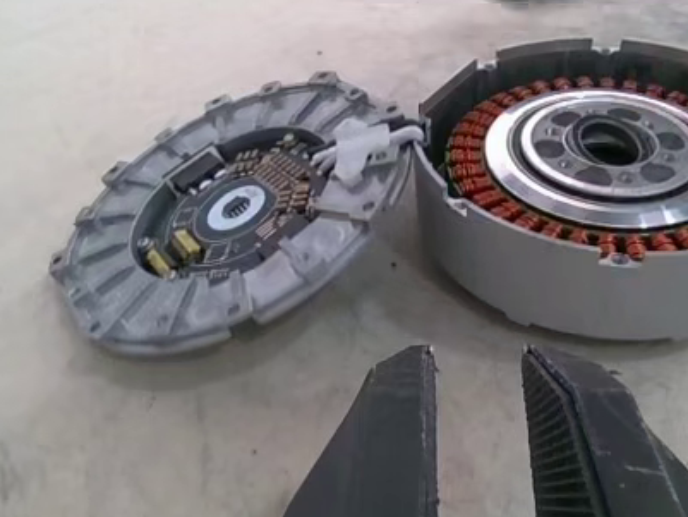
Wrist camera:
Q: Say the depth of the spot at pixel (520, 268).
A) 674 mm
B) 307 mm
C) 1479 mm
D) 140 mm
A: D
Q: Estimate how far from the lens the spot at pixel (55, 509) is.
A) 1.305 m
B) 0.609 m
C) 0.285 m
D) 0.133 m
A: D
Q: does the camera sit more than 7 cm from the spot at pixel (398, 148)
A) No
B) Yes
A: B
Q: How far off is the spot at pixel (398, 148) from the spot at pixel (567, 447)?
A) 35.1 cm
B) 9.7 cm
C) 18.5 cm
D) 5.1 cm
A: B
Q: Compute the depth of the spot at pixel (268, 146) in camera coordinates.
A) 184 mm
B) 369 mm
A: A
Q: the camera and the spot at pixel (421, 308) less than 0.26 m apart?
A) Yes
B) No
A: A
